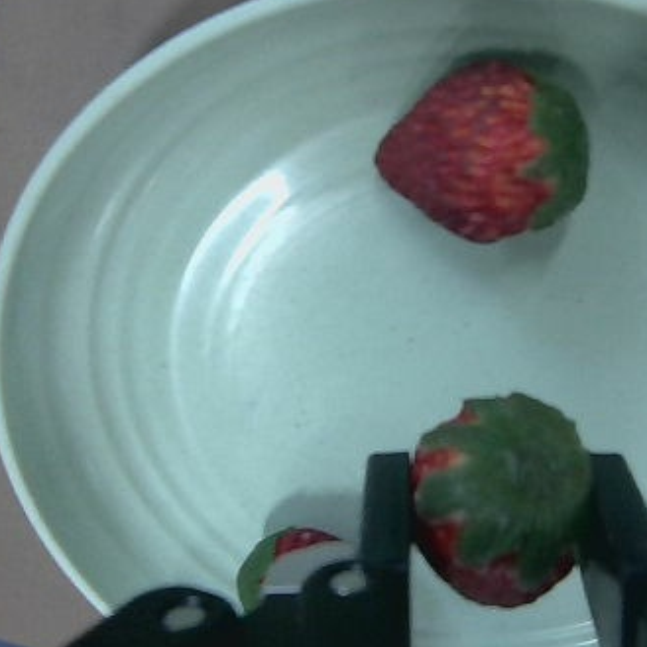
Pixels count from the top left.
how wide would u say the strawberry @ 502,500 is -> 2.5 cm
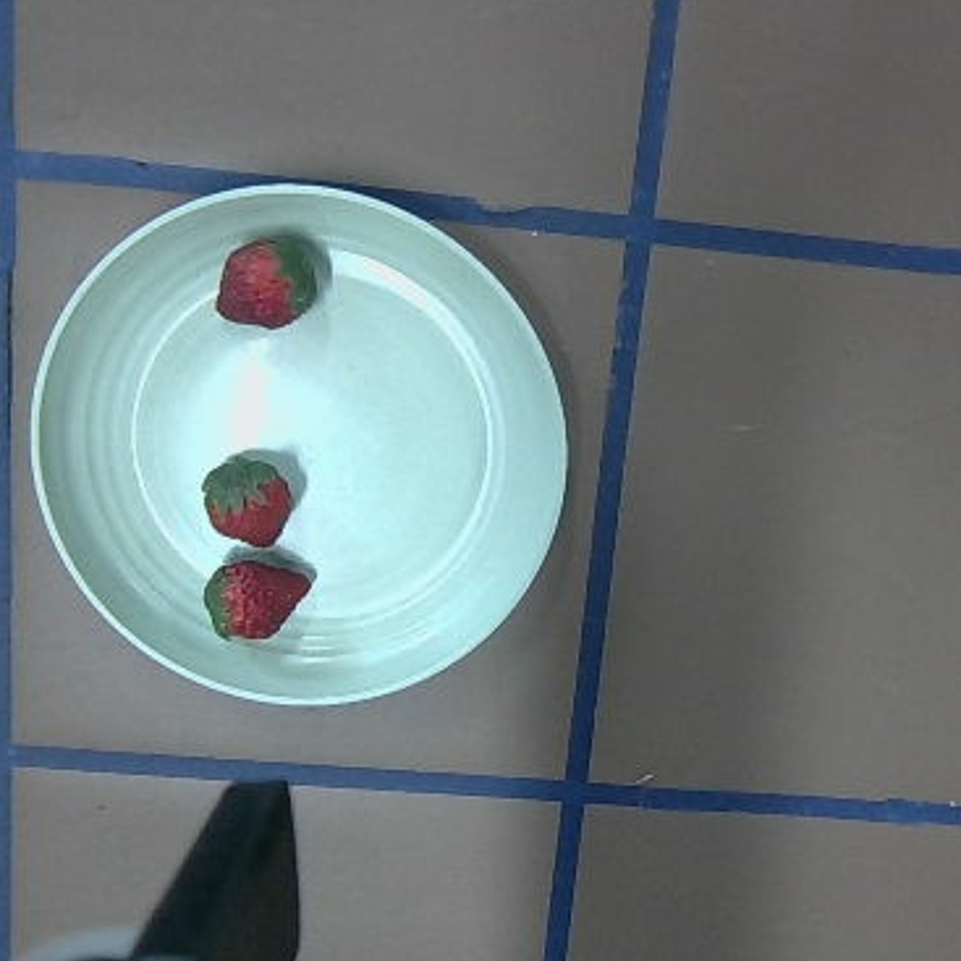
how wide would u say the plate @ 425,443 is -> 19.8 cm
